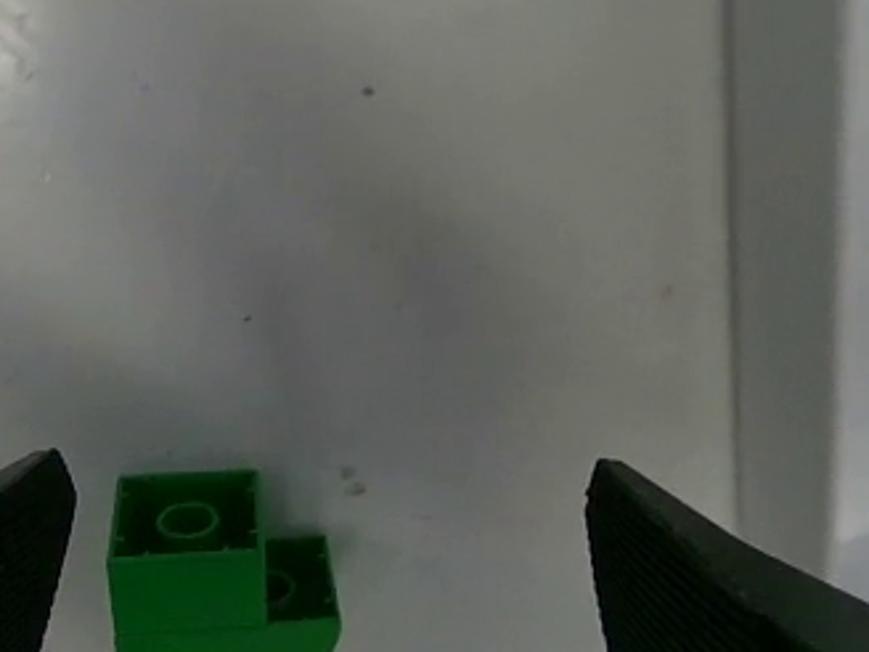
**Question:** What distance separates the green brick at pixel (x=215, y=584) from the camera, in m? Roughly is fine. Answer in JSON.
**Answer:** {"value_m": 0.21}

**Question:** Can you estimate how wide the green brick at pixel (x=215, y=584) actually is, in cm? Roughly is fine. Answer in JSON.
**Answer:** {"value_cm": 3}

